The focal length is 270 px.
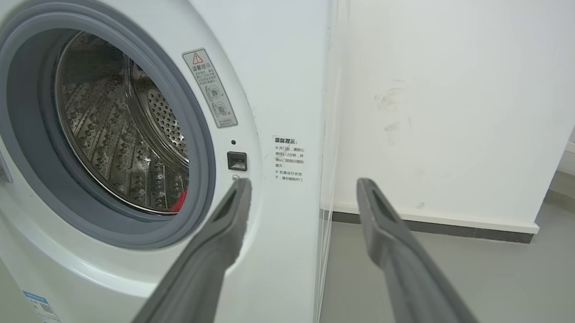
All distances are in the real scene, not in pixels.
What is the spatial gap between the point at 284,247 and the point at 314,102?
0.178 m

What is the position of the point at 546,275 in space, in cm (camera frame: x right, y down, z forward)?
(76.1, 33.5, 71.4)

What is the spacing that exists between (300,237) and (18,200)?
480 mm

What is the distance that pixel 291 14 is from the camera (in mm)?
222

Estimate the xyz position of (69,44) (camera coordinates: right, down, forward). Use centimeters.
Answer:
(-32.3, -17.3, 40.4)

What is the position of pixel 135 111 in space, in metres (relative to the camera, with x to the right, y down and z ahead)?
(-0.413, -0.136, 0.746)

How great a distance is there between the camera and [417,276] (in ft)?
0.224

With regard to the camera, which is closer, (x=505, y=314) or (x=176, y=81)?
(x=176, y=81)

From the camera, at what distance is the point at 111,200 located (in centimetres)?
49.6

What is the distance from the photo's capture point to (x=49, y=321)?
22.27 inches

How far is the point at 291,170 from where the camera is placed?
0.277 m

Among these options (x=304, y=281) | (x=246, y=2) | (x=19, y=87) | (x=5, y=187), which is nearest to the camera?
(x=246, y=2)

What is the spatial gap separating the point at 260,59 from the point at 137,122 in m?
0.637

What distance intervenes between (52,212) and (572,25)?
1.186 m

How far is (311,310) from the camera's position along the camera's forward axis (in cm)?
35.6

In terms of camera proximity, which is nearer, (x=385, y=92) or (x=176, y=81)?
(x=176, y=81)

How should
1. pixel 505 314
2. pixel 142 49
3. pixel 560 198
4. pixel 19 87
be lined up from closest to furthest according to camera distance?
pixel 142 49 → pixel 19 87 → pixel 505 314 → pixel 560 198

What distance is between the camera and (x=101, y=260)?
1.478 ft

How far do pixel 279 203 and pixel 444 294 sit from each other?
0.787 ft

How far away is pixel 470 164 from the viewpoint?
79.6 centimetres

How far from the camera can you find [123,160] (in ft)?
2.213

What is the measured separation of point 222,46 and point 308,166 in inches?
5.33

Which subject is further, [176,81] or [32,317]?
[32,317]
